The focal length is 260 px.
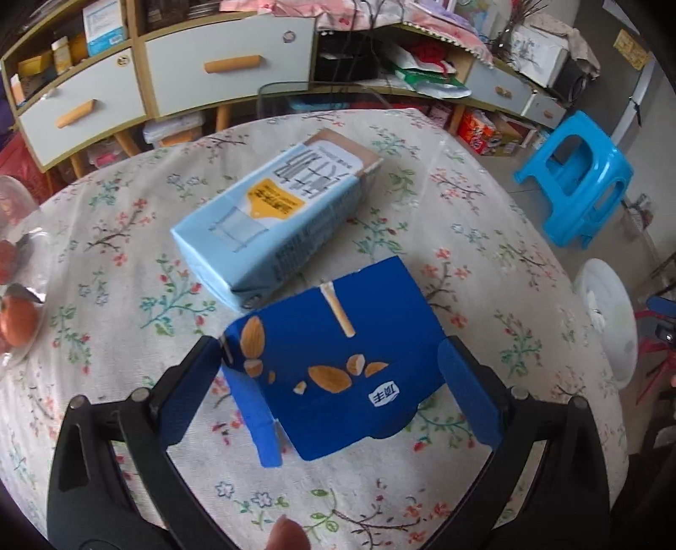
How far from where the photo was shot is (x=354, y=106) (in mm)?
684

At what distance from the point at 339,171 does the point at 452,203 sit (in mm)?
107

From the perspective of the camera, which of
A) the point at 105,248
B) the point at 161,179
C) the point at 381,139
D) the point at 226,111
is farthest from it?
the point at 226,111

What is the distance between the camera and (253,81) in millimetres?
460

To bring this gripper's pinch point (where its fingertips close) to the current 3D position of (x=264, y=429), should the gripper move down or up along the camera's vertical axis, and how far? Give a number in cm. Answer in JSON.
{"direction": "down", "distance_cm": 3.2}

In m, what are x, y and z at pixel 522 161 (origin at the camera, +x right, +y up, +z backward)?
(0.976, 0.525, -0.957)

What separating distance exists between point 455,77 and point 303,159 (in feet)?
2.921

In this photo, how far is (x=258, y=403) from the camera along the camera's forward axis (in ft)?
0.295

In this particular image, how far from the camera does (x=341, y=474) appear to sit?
9.3 centimetres

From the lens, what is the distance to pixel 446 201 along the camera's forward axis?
0.625ft

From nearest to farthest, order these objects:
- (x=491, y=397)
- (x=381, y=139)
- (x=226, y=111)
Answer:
1. (x=491, y=397)
2. (x=381, y=139)
3. (x=226, y=111)

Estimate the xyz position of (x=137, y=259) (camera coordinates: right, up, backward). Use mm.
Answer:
(-120, 4, -131)

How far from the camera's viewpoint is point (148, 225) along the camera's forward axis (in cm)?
14.4

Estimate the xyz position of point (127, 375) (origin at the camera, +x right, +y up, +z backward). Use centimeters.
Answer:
(-10.6, -5.8, -9.7)

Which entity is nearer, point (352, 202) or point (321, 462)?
point (321, 462)

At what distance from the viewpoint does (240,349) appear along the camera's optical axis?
97mm

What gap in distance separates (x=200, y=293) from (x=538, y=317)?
0.232 metres

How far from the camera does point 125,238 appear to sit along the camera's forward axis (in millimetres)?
136

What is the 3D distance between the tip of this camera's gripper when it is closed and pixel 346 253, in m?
0.049

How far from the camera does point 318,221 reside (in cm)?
12.6

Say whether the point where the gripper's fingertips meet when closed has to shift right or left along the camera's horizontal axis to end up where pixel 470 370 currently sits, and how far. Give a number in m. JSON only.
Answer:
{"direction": "right", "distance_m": 0.050}

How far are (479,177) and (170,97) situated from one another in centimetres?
60.8

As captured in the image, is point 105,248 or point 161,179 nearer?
point 105,248

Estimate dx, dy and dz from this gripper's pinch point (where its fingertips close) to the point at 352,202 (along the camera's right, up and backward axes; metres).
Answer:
(0.014, 0.071, -0.017)

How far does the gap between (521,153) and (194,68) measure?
4.860 ft

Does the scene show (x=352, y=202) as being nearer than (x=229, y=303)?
No

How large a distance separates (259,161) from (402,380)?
0.176 metres
